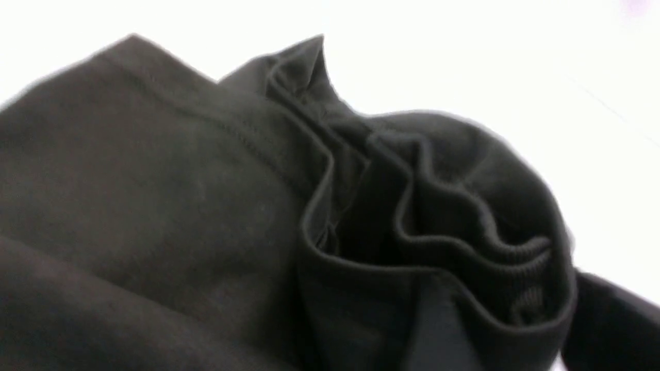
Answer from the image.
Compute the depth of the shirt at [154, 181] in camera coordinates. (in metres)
Along the camera's viewing axis, the shirt at [154, 181] is 0.22 metres out.

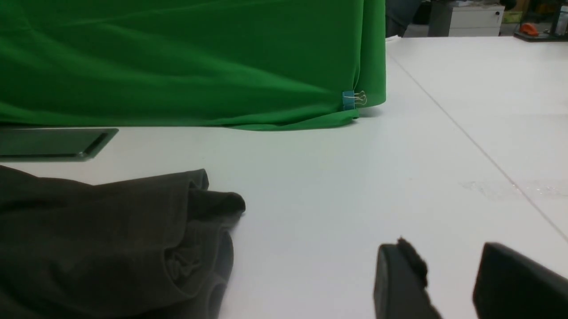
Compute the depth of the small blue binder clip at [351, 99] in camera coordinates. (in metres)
Along the camera's viewing axis, the small blue binder clip at [351, 99] is 0.67 metres out.

